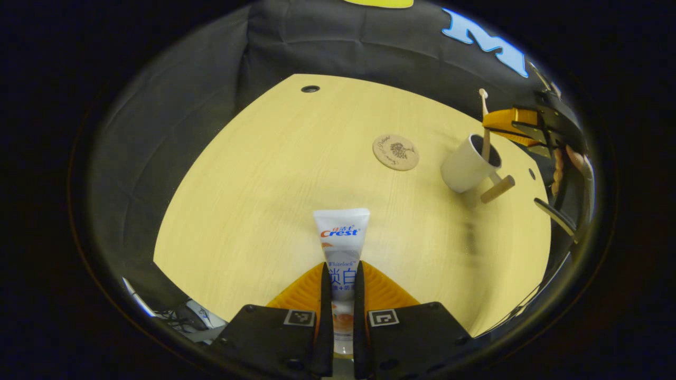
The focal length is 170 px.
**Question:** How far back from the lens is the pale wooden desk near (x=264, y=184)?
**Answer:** 10.3 in.

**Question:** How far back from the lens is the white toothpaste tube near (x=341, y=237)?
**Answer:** 4.8 in.

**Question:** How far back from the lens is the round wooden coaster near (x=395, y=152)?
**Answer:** 12.0 in.

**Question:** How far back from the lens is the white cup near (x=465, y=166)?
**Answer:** 8.8 in.

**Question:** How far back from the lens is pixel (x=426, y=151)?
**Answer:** 12.4 in.

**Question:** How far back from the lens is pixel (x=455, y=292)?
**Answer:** 7.3 in.

